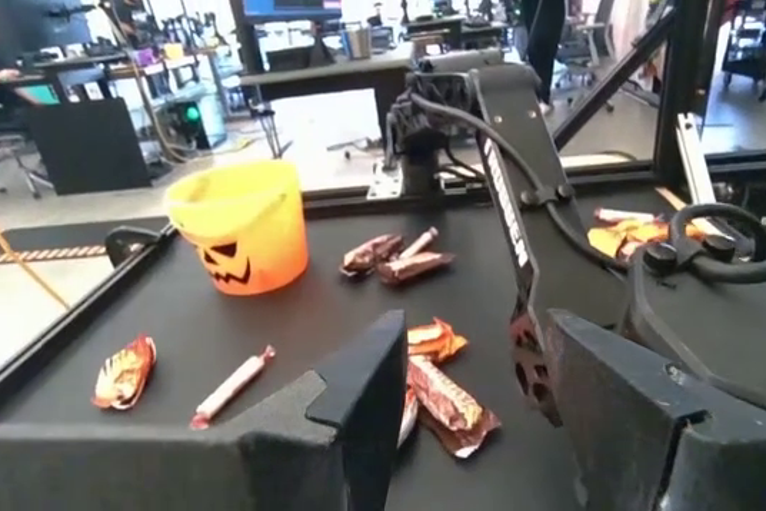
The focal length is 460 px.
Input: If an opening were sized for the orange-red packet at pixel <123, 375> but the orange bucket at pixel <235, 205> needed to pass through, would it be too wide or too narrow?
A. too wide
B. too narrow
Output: B
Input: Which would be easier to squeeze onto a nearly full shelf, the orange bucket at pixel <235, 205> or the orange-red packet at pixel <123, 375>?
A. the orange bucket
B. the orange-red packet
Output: B
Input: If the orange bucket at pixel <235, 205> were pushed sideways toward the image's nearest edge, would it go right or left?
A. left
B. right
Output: A
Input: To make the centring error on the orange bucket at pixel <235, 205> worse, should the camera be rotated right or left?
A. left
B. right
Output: B
